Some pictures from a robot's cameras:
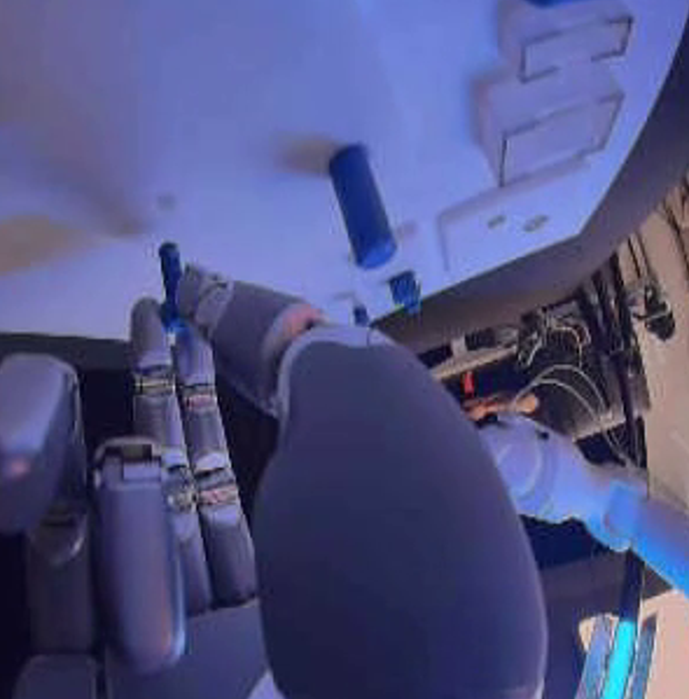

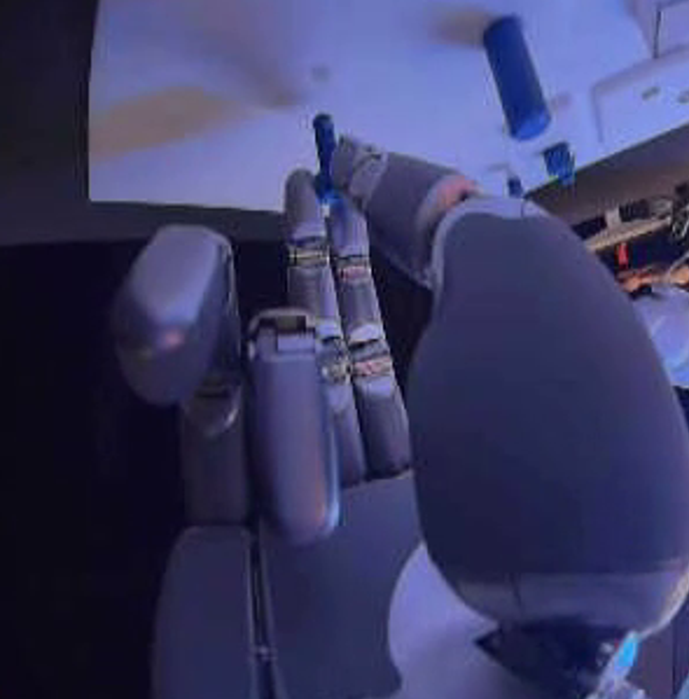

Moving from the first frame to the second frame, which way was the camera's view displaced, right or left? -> Left
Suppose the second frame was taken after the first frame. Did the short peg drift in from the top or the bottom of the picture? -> The bottom
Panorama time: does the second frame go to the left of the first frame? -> Yes
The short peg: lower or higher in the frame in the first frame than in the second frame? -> Lower
